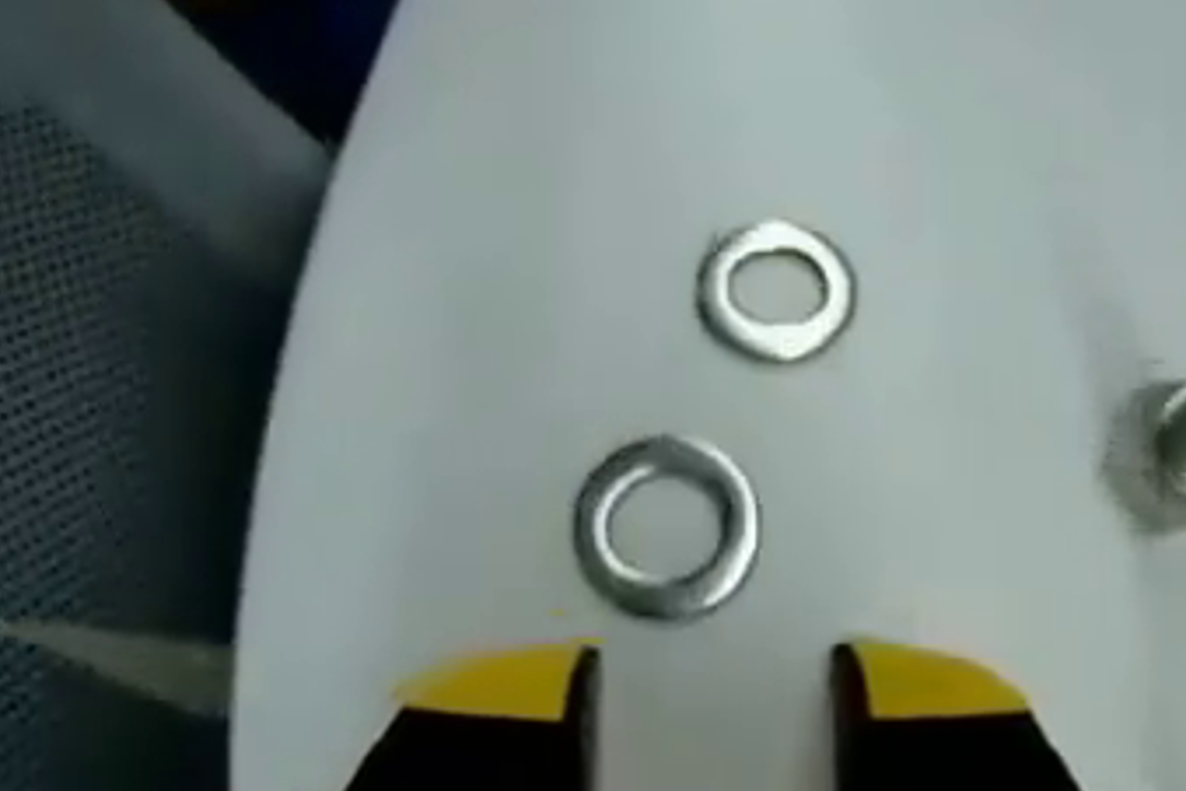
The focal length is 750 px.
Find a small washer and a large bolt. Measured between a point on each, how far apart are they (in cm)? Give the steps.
Small washer: pixel (687, 596), depth ≈ 13.0 cm
Large bolt: pixel (1177, 446), depth ≈ 11.8 cm
Gap across the image ≈ 9.7 cm
Depth gap = 13.0 - 11.8 = 1.2 cm
Distance = √(gap across the image² + depth gap²) = √(9.7² + 1.2²) = 9.8 cm
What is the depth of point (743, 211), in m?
0.18
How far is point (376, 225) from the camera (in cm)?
19.0
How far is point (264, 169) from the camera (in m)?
0.19
